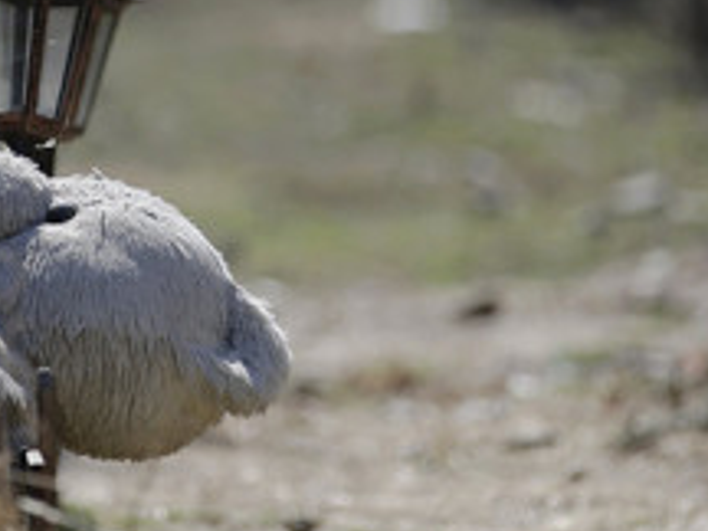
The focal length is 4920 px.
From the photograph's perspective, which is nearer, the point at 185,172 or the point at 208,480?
the point at 208,480

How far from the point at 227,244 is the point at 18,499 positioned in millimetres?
28263

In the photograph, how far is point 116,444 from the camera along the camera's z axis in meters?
14.7

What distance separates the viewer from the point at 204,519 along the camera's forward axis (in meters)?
22.2

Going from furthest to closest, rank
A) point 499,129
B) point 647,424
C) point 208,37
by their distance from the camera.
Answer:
1. point 208,37
2. point 499,129
3. point 647,424

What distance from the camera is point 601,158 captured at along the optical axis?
2103 inches

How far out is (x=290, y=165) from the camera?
177 feet

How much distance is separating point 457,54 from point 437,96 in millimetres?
8960

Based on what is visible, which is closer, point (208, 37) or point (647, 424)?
point (647, 424)

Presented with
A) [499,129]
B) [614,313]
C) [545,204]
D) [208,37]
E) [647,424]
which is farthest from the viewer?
[208,37]

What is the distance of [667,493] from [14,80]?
7.32 m

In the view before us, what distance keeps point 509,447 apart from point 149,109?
119 ft

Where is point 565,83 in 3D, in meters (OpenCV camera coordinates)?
(2.84, -2.44, 66.18)

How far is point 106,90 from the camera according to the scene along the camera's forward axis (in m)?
66.2

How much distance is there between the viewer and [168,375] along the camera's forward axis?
47.6 feet

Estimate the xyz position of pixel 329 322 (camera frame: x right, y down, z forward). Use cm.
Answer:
(-18, 41, 3552)

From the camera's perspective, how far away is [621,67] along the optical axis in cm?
7045

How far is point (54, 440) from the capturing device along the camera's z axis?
1443 centimetres

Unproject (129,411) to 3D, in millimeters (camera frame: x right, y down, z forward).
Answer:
(-661, 430, 14493)

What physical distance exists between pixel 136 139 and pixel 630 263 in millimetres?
18671

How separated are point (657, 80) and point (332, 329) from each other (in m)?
33.0

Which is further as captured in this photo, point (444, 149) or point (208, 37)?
point (208, 37)

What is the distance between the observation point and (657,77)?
68.4 metres
